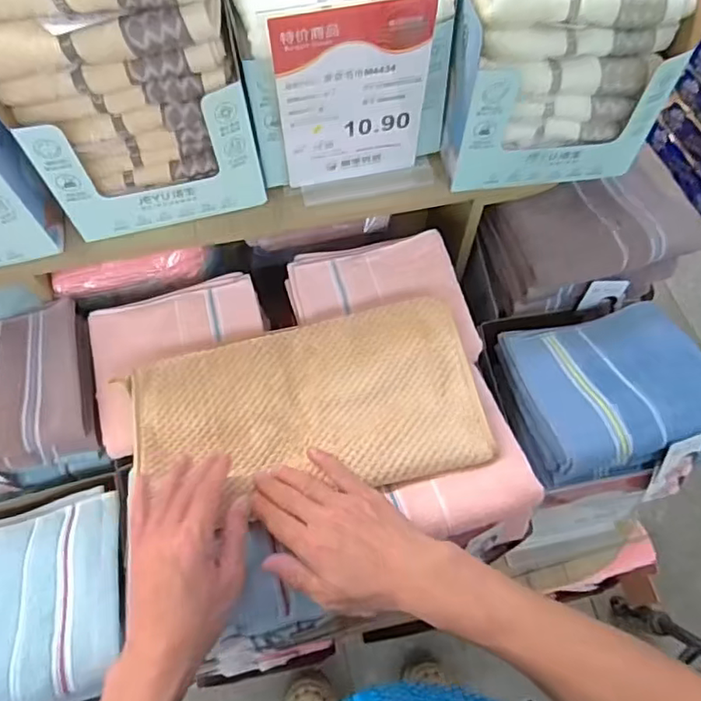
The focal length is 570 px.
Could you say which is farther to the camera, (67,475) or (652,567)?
(652,567)

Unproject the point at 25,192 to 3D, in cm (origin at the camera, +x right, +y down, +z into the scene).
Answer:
(-31.6, -15.4, 54.4)

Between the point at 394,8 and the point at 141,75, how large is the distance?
0.215 m

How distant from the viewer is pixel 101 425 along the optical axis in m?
0.600

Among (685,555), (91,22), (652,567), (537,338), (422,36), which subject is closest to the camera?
(91,22)

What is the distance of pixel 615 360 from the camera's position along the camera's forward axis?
604 millimetres

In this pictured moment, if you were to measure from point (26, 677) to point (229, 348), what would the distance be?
1.086 feet

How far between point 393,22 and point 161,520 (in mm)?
451

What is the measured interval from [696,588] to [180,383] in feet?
5.338

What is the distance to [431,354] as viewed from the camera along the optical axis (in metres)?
0.580

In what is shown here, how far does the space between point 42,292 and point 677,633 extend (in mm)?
1455

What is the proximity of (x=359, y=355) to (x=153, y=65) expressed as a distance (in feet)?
1.048

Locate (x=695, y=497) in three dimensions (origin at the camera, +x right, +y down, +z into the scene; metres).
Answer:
(0.925, 0.392, 1.565)

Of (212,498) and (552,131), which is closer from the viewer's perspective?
(212,498)

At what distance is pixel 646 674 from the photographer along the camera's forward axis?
0.357 meters

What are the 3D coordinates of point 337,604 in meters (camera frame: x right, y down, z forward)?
(-0.011, 0.198, 0.454)

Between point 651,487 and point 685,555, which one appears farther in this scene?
point 685,555

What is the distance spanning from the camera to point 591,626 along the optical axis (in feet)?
1.258

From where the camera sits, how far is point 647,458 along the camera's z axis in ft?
1.861

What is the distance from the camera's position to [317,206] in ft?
2.107

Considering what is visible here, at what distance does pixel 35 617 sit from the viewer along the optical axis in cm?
51.8

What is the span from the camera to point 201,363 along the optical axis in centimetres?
58.2

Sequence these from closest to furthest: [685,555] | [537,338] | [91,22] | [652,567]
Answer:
1. [91,22]
2. [537,338]
3. [652,567]
4. [685,555]
